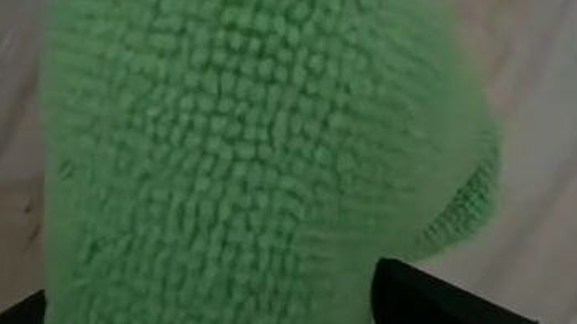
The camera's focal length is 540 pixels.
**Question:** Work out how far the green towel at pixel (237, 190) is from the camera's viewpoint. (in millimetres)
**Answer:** 73 mm

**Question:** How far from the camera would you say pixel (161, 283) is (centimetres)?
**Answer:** 7.0 cm

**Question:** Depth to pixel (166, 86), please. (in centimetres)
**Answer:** 7.0 cm

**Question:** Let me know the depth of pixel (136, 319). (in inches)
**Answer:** 2.7 in

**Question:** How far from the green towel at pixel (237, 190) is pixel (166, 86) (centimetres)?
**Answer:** 1.7 cm

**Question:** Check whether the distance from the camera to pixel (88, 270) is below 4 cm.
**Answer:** No

